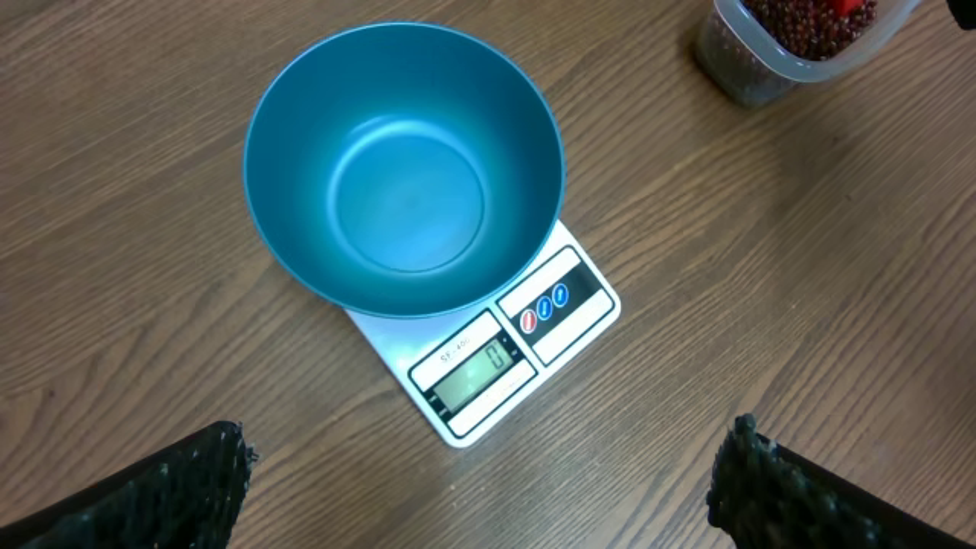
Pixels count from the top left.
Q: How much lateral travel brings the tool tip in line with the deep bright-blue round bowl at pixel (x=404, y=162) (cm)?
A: Left 6cm
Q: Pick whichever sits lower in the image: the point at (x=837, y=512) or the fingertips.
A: The point at (x=837, y=512)
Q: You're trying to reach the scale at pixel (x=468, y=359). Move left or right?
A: Left
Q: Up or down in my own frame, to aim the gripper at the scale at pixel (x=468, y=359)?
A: Down
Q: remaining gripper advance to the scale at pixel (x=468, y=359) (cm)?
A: About 19cm
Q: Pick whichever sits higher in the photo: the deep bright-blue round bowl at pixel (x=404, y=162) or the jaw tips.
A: The deep bright-blue round bowl at pixel (x=404, y=162)
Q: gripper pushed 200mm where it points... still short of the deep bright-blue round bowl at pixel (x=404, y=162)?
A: Yes
